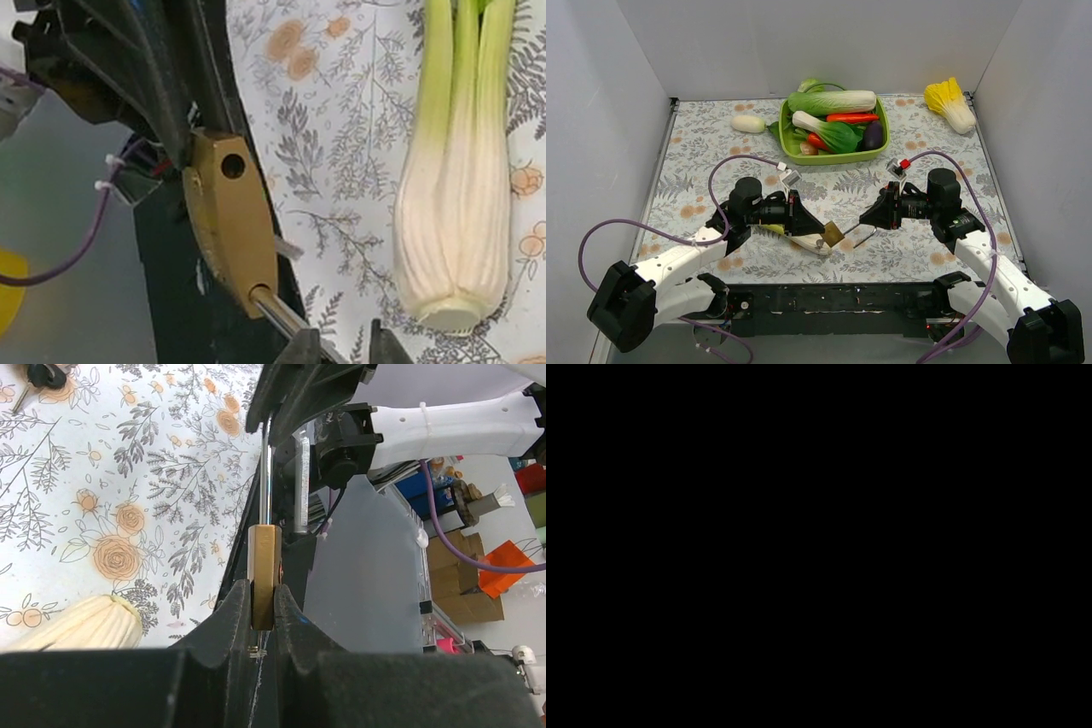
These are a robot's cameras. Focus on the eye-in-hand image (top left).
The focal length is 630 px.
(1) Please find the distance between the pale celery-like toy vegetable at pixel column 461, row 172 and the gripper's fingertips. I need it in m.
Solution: About 0.19 m straight-line.
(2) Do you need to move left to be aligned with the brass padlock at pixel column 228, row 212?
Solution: yes
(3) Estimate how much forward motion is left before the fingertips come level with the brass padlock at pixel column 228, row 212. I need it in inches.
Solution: Roughly 2 in.
